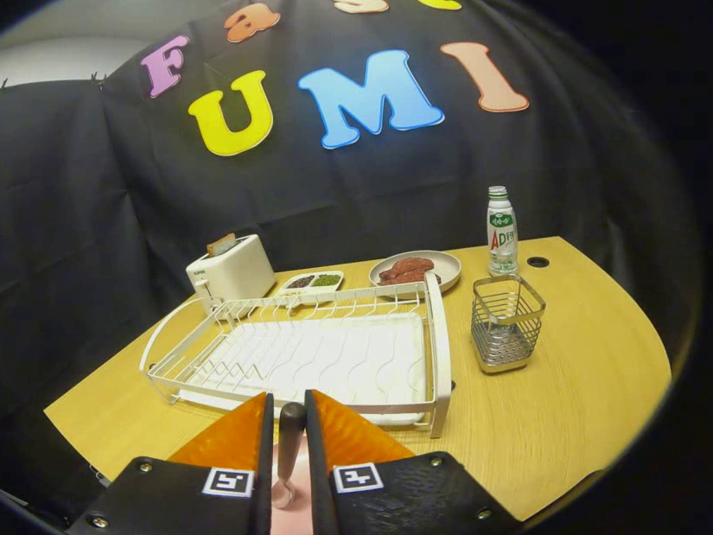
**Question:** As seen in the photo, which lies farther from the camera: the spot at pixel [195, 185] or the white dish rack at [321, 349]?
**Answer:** The spot at pixel [195, 185] is the more distant one.

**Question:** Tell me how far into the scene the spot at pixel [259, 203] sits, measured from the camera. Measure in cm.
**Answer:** Somewhere near 79.5 cm.

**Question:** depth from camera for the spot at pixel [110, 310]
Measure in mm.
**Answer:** Estimated at 733 mm.

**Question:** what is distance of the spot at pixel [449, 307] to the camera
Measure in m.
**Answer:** Approximately 0.462 m.

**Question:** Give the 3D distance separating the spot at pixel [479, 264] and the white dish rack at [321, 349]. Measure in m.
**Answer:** It's about 0.414 m.

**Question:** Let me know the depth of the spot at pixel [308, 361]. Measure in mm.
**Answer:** 369 mm or so.

